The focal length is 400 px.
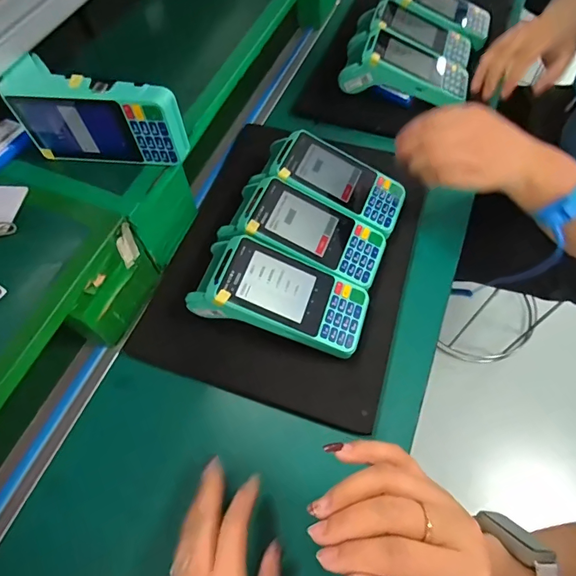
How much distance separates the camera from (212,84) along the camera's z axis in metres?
0.443

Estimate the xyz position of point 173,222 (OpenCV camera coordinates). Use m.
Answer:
(-0.125, -0.071, 0.440)

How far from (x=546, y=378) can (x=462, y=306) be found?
33.8 centimetres

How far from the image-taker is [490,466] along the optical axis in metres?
1.203

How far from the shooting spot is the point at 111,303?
0.387m

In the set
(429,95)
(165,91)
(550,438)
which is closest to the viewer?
(165,91)

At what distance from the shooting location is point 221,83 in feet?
1.462

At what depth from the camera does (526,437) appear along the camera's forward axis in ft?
3.865

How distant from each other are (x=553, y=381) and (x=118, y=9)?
4.206ft

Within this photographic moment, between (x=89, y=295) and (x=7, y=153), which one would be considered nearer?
(x=89, y=295)

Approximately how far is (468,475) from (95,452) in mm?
1184

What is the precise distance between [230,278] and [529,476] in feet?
4.074

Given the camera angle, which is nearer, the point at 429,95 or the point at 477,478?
the point at 429,95

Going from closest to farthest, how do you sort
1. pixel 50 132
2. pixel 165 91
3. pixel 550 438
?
pixel 165 91
pixel 50 132
pixel 550 438

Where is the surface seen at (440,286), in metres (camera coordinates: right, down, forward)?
(0.165, -0.002, 0.434)

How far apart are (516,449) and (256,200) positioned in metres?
1.197

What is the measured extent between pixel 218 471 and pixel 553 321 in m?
1.056

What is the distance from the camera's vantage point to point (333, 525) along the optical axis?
0.747 feet

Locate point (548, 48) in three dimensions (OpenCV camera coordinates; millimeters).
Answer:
(308, -284, 476)

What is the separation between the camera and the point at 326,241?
0.417 meters

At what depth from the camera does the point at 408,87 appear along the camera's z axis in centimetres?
53.8

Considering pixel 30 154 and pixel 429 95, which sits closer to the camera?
pixel 30 154

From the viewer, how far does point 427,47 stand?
553 mm
